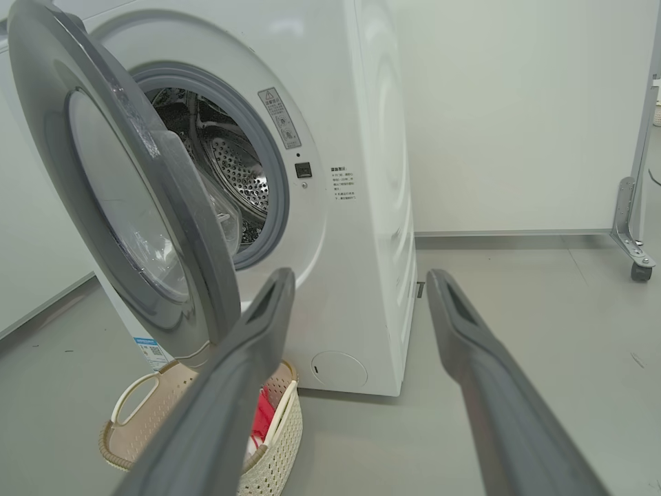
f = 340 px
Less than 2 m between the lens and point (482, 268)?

yes

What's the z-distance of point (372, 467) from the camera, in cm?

~51.6 cm

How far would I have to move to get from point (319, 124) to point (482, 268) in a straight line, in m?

~0.765 m

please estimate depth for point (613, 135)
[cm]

~77.5 cm

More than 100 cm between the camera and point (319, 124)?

no

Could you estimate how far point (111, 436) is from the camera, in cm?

~51.4 cm

